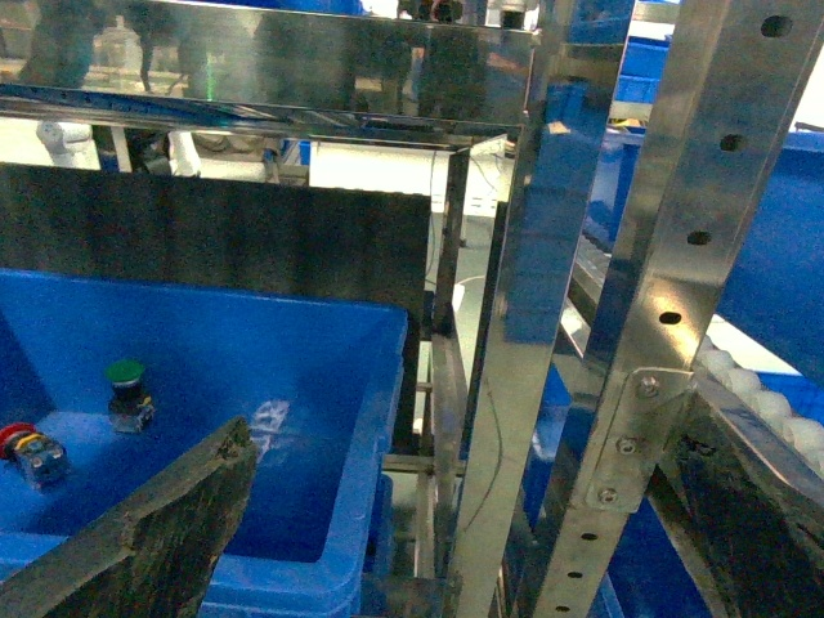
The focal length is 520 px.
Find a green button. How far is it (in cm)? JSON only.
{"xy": [128, 394], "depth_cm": 54.4}
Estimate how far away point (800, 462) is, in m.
0.26
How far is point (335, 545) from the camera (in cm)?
24.5
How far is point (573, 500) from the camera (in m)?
0.38
